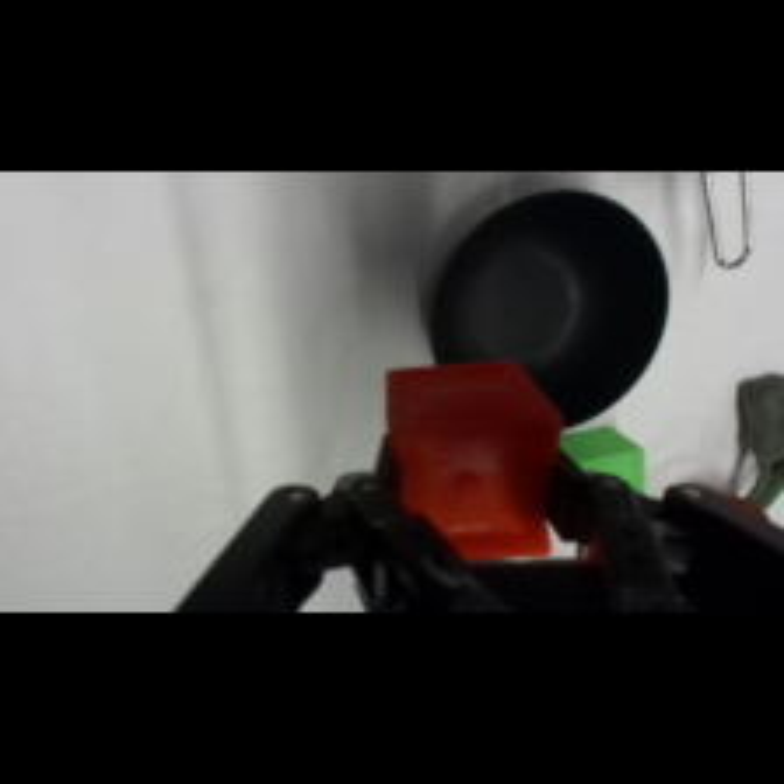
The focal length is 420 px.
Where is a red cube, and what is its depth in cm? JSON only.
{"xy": [470, 463], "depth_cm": 13.0}
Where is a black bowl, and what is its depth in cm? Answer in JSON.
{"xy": [551, 299], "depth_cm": 35.8}
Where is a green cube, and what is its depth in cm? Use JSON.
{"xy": [603, 456], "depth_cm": 35.9}
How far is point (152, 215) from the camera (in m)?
0.321
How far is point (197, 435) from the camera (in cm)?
37.8
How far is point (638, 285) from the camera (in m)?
0.319
